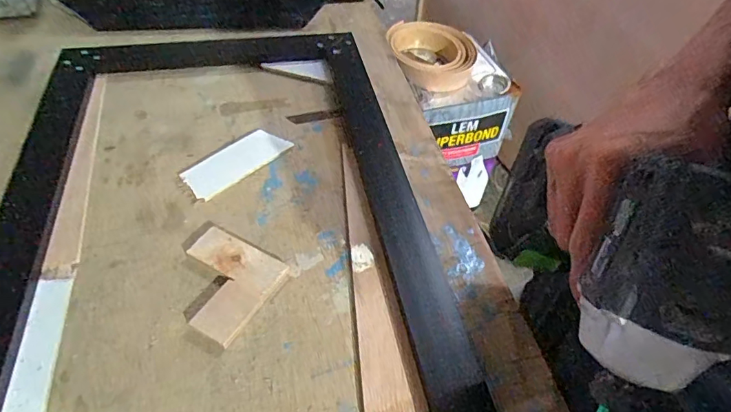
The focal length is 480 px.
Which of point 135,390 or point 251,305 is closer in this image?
point 135,390

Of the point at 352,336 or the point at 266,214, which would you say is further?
the point at 266,214

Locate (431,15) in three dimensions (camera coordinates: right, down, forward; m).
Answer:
(0.253, -0.726, 1.800)

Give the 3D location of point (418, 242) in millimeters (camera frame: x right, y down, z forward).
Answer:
(53, 37, 477)

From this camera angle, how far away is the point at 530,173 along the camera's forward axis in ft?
1.237

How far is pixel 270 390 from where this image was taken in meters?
0.373

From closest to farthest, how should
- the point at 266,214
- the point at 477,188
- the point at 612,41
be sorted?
the point at 266,214 → the point at 477,188 → the point at 612,41

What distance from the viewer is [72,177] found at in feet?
1.697

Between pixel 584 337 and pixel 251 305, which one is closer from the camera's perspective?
pixel 584 337

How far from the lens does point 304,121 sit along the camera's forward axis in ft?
1.962

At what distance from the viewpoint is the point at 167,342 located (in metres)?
0.395

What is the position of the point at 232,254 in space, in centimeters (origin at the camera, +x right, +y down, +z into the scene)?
(-12.4, 4.5, 44.4)

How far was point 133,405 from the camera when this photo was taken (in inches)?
14.20

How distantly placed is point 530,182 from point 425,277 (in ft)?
0.438

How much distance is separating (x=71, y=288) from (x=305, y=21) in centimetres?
52.1

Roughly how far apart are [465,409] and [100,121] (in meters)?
0.508

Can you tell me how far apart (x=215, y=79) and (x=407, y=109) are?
0.265 meters

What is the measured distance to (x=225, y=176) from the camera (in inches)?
20.35

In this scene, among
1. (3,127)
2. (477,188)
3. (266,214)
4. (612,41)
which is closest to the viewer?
(266,214)

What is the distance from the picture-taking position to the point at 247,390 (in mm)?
372

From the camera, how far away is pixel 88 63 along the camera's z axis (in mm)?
619

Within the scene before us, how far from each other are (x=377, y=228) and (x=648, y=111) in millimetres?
273

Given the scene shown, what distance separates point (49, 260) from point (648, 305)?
0.473 m
